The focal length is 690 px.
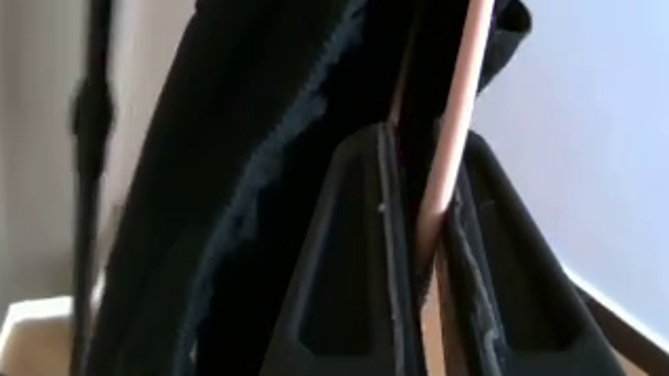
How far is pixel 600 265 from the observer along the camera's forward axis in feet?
4.837

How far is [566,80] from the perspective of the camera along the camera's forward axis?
134.5cm

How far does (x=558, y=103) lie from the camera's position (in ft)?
4.518

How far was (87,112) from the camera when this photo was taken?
0.535 metres

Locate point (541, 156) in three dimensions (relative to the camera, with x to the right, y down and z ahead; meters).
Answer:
(0.444, -0.068, 1.459)

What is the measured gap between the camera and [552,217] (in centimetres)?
150.3

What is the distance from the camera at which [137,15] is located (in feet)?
2.960

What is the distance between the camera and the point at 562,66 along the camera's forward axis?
52.58 inches

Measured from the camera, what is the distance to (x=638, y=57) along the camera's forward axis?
122.8cm

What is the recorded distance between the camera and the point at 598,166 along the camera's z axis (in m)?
1.379

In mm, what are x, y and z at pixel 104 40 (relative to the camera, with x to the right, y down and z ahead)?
(-163, -105, 488)

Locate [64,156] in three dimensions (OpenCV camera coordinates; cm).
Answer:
(-38.4, -4.5, 98.3)
